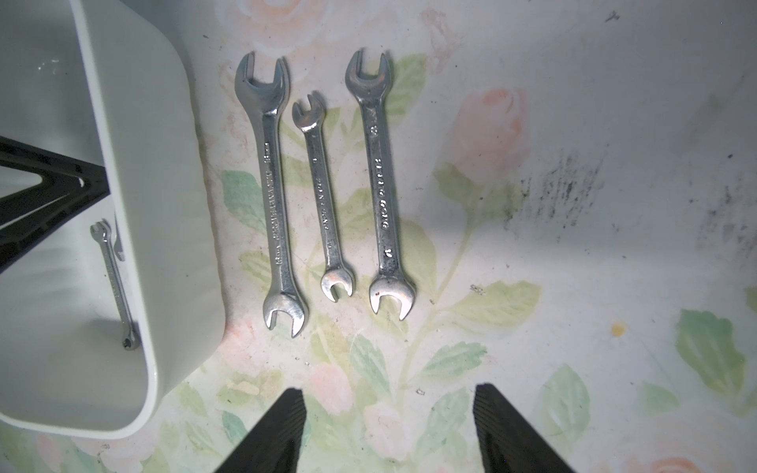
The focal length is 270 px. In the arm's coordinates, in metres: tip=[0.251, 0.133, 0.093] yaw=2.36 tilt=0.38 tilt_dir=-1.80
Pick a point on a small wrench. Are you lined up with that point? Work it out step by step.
Small wrench: pixel (308, 122)
Where the gripper would land: (406, 307)
Error right in the image ≈ -0.063 m
Error up in the image ≈ 0.109 m
Image right, in the arm's axes = (cos(yaw), sin(yaw)) = (cos(2.36), sin(2.36)) = (-0.710, 0.704)
Image up, in the arm's axes = (-sin(yaw), cos(yaw)) = (-0.704, -0.710)
Move = error right × image right + error up × image up = -0.063 × (-0.710, 0.704) + 0.109 × (-0.704, -0.710) = (-0.032, -0.122) m
New position = tip + move = (0.251, 0.133) + (-0.032, -0.122) = (0.219, 0.011) m
Distance to move = √((-0.032)² + (-0.122)²) = 0.126 m
Lined up (within 0.02 m)? 0.126 ≥ 0.02, so no
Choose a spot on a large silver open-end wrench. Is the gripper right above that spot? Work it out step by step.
Large silver open-end wrench: pixel (261, 97)
Where the gripper would land: (406, 307)
Error right in the image ≈ -0.096 m
Error up in the image ≈ 0.125 m
Image right, in the arm's axes = (cos(yaw), sin(yaw)) = (cos(2.36), sin(2.36)) = (-0.710, 0.704)
Image up, in the arm's axes = (-sin(yaw), cos(yaw)) = (-0.704, -0.710)
Move = error right × image right + error up × image up = -0.096 × (-0.710, 0.704) + 0.125 × (-0.704, -0.710) = (-0.020, -0.156) m
New position = tip + move = (0.251, 0.133) + (-0.020, -0.156) = (0.231, -0.023) m
Distance to move = √((-0.020)² + (-0.156)²) = 0.157 m
Lined up (within 0.02 m)? 0.157 ≥ 0.02, so no
